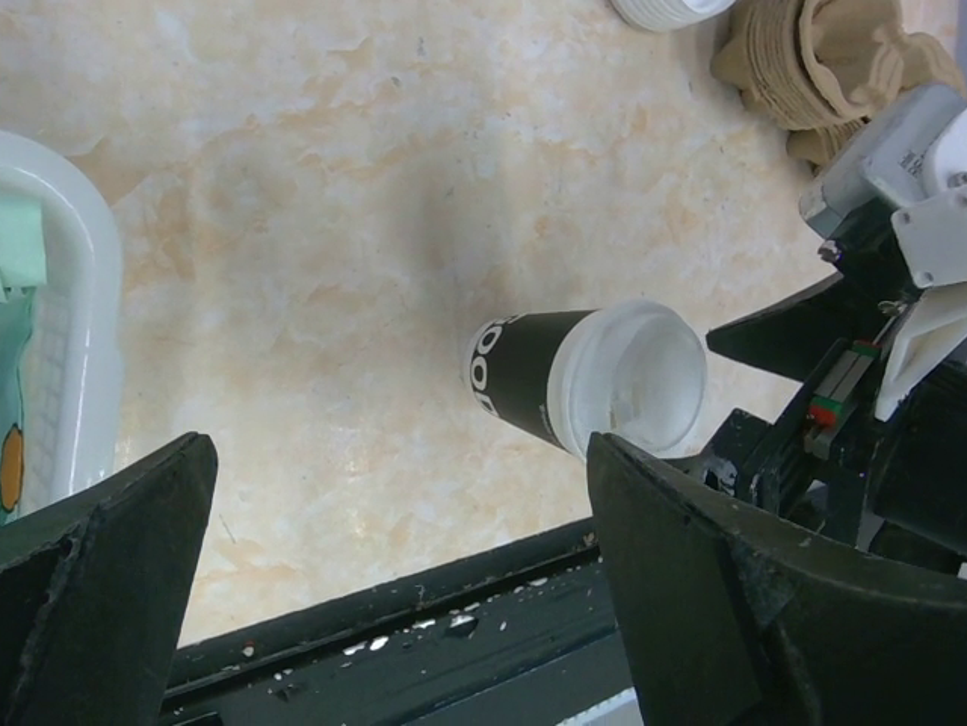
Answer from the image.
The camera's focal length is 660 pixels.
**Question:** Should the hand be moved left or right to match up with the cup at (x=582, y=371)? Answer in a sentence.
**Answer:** The lateral correction needed for the cup at (x=582, y=371) is to the right.

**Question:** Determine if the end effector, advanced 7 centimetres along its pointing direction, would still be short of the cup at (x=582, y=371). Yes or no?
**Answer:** Yes

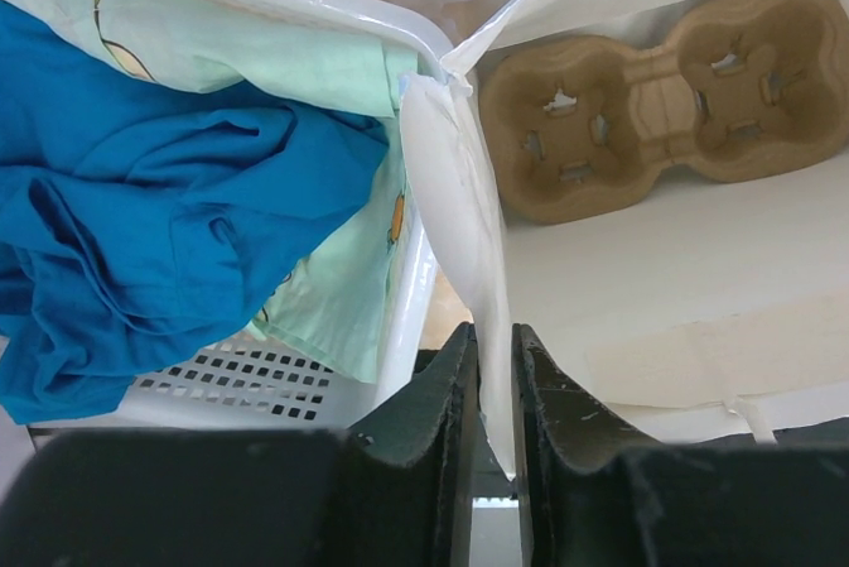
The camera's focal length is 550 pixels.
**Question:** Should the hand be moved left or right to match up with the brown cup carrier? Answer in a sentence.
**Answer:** The lateral correction needed for the brown cup carrier is to the right.

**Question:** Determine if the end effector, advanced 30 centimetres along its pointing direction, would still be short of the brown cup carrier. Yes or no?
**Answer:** No

